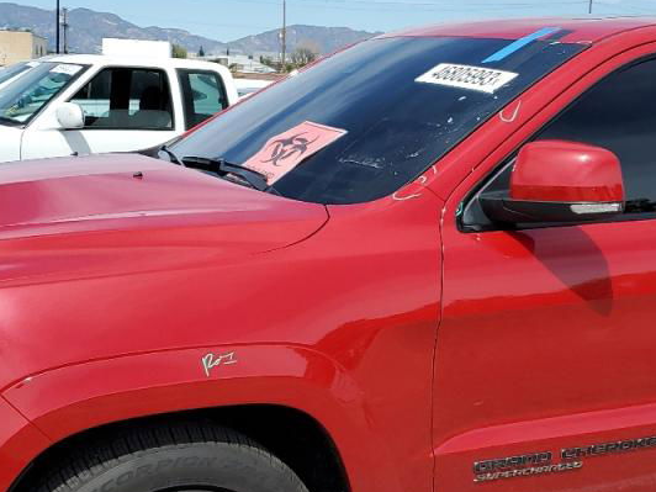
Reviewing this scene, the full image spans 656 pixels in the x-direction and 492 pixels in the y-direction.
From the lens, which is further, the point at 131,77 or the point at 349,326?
the point at 131,77

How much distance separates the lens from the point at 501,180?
10.4 ft

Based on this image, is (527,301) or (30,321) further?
(527,301)

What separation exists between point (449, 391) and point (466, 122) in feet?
2.37

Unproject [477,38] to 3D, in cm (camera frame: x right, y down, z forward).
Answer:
(45, -62, 378)

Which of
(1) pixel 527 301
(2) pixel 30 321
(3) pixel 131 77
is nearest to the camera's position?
(2) pixel 30 321

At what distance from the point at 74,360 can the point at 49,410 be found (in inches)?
4.4

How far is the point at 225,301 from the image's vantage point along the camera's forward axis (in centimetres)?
277

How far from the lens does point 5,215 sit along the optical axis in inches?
118

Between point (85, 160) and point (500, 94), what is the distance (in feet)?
4.37

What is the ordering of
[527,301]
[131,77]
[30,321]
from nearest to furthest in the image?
[30,321] → [527,301] → [131,77]

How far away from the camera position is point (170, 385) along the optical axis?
8.80 feet

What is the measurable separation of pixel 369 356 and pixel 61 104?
7.29 m

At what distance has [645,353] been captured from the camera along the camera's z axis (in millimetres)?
3296

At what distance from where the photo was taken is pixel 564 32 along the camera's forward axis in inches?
142

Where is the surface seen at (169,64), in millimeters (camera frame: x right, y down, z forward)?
(-1322, -1518, 10669)

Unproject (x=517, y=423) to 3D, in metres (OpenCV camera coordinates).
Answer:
(0.48, 0.45, 3.16)

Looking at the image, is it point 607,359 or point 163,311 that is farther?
point 607,359

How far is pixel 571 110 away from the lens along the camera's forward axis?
10.9 feet

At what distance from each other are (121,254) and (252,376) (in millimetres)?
390

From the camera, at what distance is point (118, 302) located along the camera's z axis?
8.79 feet

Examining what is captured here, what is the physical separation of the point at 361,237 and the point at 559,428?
0.75 meters

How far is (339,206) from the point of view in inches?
122
